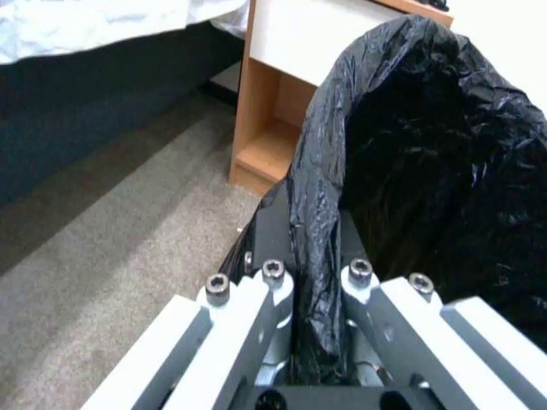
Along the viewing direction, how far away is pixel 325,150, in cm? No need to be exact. 11 cm
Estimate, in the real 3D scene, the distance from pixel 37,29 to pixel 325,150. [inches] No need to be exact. 13 in
